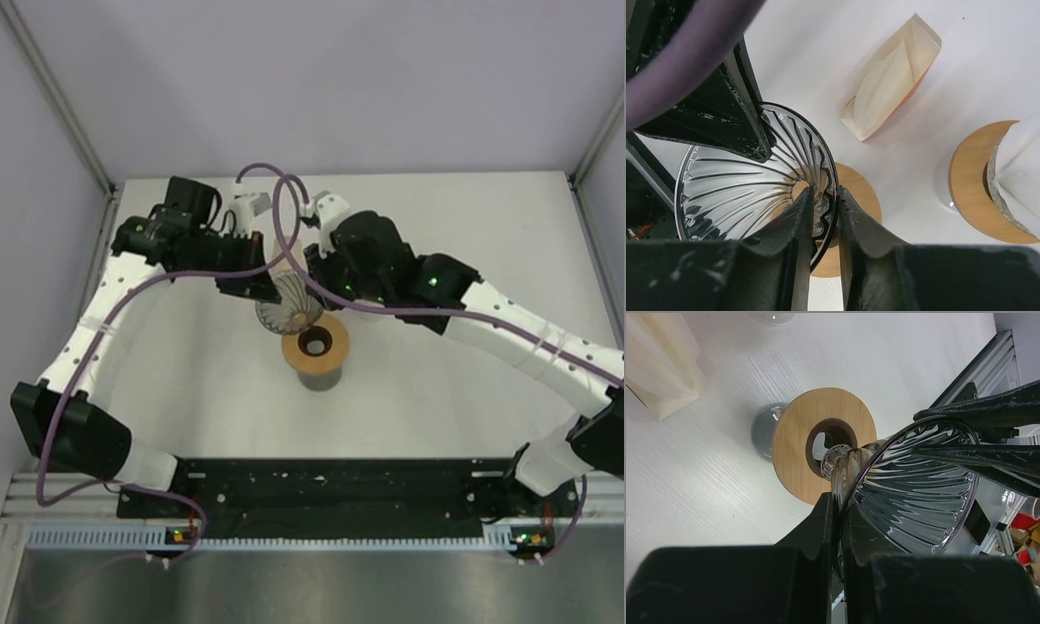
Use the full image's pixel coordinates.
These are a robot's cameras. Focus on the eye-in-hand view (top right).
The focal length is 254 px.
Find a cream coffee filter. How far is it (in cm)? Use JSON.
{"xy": [892, 78], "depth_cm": 32.0}
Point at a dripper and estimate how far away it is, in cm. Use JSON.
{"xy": [742, 188], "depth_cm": 18.5}
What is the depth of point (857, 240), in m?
0.073
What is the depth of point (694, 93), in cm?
12.9
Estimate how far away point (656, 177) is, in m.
0.454
